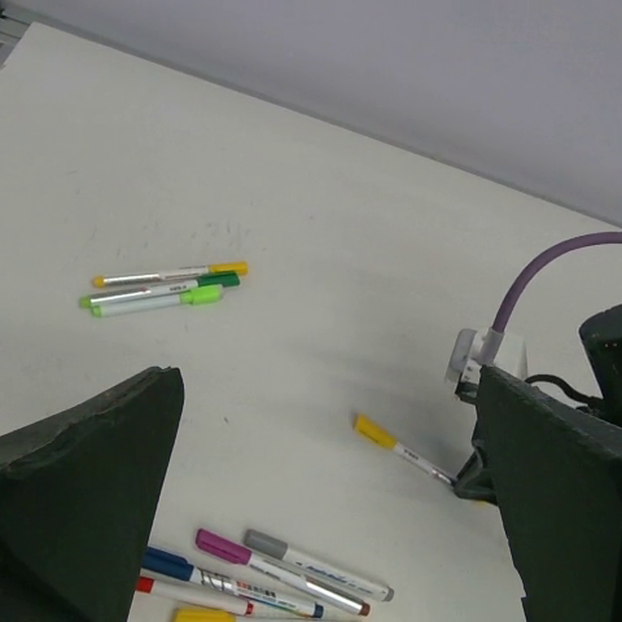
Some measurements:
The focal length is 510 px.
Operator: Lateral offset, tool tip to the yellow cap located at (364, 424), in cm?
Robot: right: 3.3
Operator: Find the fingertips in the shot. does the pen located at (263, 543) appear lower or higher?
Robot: lower
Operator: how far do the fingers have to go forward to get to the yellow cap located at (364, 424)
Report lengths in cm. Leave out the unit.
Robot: 13.8
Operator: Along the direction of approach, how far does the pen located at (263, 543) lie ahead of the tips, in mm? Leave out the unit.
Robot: 27
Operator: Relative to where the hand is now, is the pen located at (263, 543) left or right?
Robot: left
